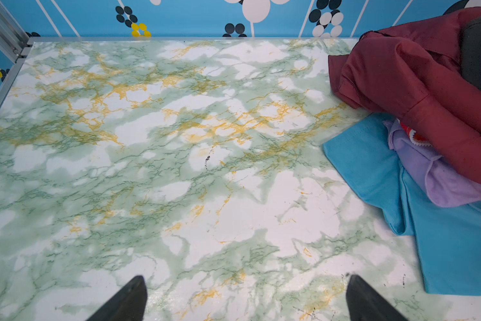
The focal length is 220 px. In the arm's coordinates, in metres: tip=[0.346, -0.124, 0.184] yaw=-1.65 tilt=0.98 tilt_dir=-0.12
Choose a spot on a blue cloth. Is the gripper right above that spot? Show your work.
Blue cloth: at (475, 259)
Going straight down, the gripper lands at: (231, 291)
Offset right in the picture ~ 0.301 m
Offset up in the picture ~ 0.028 m
Picture right, in the arm's axes = (cos(yaw), sin(yaw)) = (cos(-1.65), sin(-1.65)) = (-0.079, -0.997)
Picture up, in the arm's axes = (-sin(yaw), cos(yaw)) = (0.997, -0.079)
Move = offset right * picture right + offset up * picture up = 0.301 * (-0.079, -0.997) + 0.028 * (0.997, -0.079) = (0.004, -0.302) m
New position = tip + move = (0.346, -0.124) + (0.004, -0.302) = (0.350, -0.426) m
Distance to move = sqrt(0.004**2 + (-0.302)**2) = 0.302 m
Lined up (within 0.02 m)? 0.302 >= 0.02, so no
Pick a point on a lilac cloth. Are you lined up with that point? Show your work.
Lilac cloth: at (449, 189)
Going straight down, the gripper lands at: (231, 291)
Offset right in the picture ~ 0.276 m
Offset up in the picture ~ 0.103 m
Picture right, in the arm's axes = (cos(yaw), sin(yaw)) = (cos(-1.65), sin(-1.65)) = (-0.079, -0.997)
Picture up, in the arm's axes = (-sin(yaw), cos(yaw)) = (0.997, -0.079)
Move = offset right * picture right + offset up * picture up = 0.276 * (-0.079, -0.997) + 0.103 * (0.997, -0.079) = (0.081, -0.283) m
New position = tip + move = (0.346, -0.124) + (0.081, -0.283) = (0.427, -0.407) m
Distance to move = sqrt(0.081**2 + (-0.283)**2) = 0.294 m
Lined up (within 0.02 m)? 0.294 >= 0.02, so no
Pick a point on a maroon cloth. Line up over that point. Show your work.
Maroon cloth: at (398, 75)
Going straight down, the gripper lands at: (231, 291)
Offset right in the picture ~ 0.202 m
Offset up in the picture ~ 0.219 m
Picture right, in the arm's axes = (cos(yaw), sin(yaw)) = (cos(-1.65), sin(-1.65)) = (-0.079, -0.997)
Picture up, in the arm's axes = (-sin(yaw), cos(yaw)) = (0.997, -0.079)
Move = offset right * picture right + offset up * picture up = 0.202 * (-0.079, -0.997) + 0.219 * (0.997, -0.079) = (0.202, -0.219) m
New position = tip + move = (0.346, -0.124) + (0.202, -0.219) = (0.548, -0.343) m
Distance to move = sqrt(0.202**2 + (-0.219)**2) = 0.298 m
Lined up already (within 0.02 m)? 0.298 >= 0.02, so no
